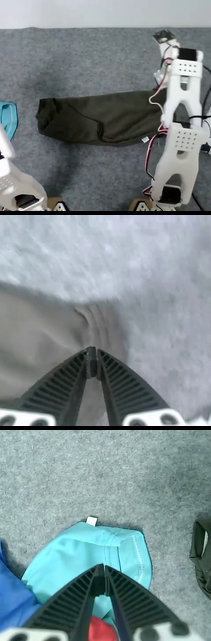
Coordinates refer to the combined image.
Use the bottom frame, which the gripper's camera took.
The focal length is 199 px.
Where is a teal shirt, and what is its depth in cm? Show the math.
Position in the image: (86, 557)
Edge pixels: (27, 568), (147, 550)
Size in pixels = √((147 − 27)² + (568 − 550)²) = 121 px
True size ≈ 15.4 cm
Distance = focal length × true size ÷ size in pixels = 199 × 15.4 ÷ 121 = 25.3 cm
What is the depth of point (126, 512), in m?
0.239
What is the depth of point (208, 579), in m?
0.230
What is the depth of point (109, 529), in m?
0.236
